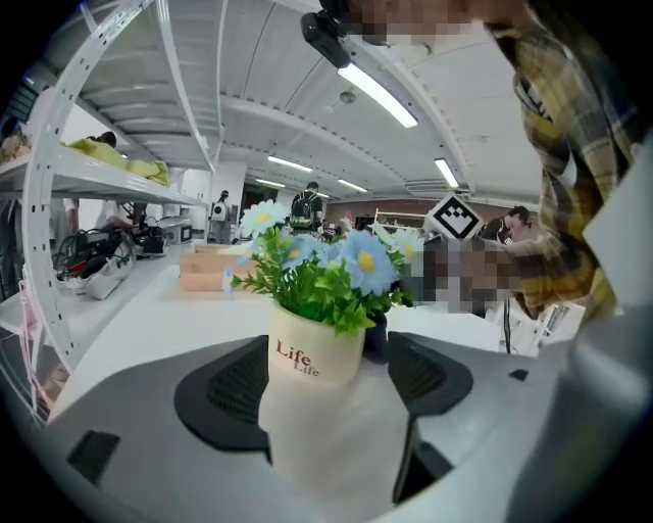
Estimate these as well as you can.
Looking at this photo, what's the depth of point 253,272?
1.0 feet.
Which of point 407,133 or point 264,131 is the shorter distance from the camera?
Point 407,133.
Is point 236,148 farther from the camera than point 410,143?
Yes.
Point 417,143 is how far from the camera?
7.5 feet.
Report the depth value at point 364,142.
9.0 feet.
